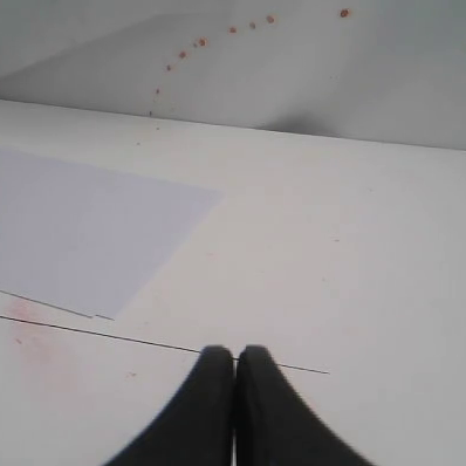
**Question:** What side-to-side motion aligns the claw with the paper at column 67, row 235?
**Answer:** 133 millimeters left

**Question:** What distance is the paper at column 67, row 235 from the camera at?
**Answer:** 494 millimeters

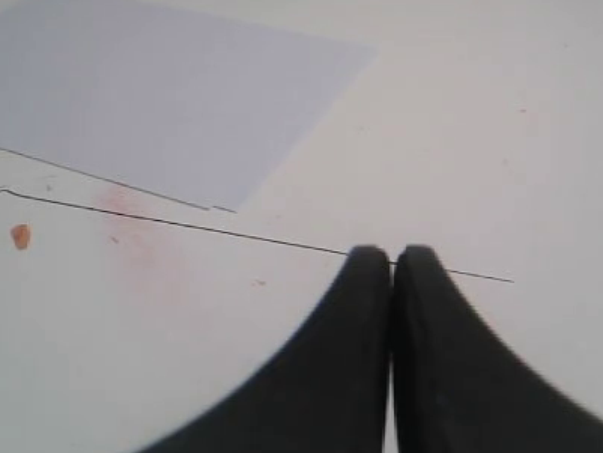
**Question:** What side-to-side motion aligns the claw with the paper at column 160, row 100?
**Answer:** 145 millimeters left

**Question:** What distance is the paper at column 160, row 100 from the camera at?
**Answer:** 499 millimeters

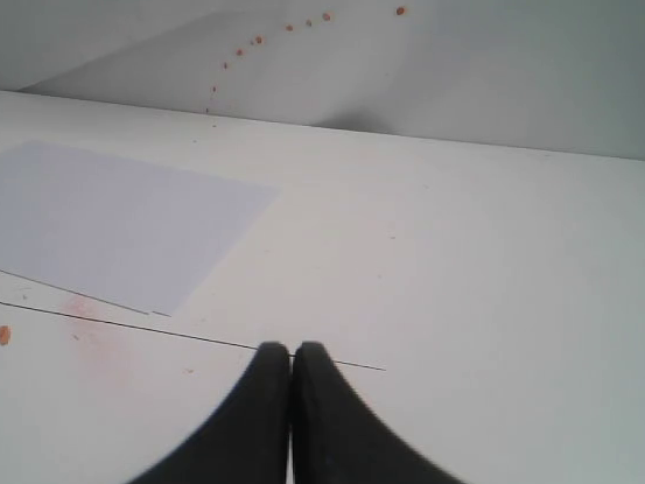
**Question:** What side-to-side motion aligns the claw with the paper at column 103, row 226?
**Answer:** 153 millimeters left

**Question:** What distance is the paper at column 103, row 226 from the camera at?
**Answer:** 502 millimeters

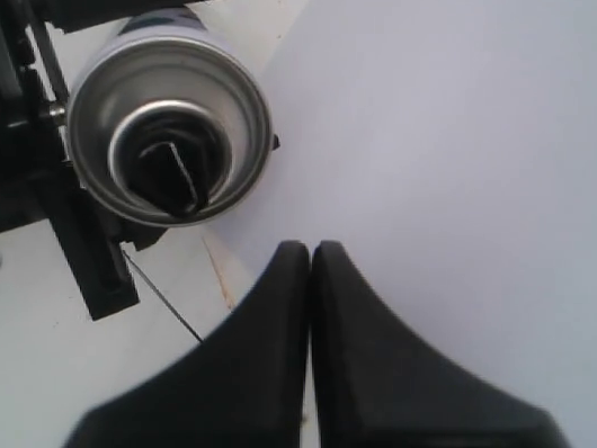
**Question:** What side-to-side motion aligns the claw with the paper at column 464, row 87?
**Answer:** 75 millimeters right

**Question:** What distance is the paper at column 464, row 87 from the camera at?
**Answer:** 257 millimeters

